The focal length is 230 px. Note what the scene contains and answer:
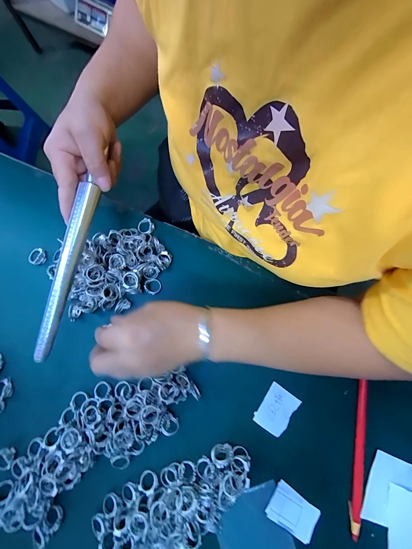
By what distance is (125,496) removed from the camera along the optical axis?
0.879 ft

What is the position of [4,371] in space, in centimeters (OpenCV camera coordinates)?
(-26.4, 12.7, 30.3)

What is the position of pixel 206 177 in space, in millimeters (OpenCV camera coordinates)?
(1, -96, 228)

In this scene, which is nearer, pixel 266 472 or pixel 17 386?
pixel 266 472

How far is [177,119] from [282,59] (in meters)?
0.11

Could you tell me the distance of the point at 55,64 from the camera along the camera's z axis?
1.15 metres

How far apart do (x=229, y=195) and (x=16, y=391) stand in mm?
362

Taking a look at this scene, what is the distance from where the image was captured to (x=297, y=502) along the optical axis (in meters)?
0.27

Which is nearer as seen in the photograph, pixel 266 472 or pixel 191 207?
pixel 266 472

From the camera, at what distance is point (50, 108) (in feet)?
4.15

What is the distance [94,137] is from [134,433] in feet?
1.07

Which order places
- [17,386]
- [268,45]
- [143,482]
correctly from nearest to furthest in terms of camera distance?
[268,45], [143,482], [17,386]

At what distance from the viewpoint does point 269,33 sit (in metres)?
0.12

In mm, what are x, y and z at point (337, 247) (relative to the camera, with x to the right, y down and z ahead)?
(94, -19, 165)

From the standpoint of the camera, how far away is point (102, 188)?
0.26 meters

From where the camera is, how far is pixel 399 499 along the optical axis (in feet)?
0.85

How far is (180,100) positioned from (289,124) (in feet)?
0.35

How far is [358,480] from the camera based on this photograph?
268mm

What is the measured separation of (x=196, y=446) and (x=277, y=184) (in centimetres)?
30.6

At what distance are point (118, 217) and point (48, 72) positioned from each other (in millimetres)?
1378

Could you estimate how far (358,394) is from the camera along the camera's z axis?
28.7cm

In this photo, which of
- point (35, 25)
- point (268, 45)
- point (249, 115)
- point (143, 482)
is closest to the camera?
point (268, 45)

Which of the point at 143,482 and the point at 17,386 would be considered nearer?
the point at 143,482
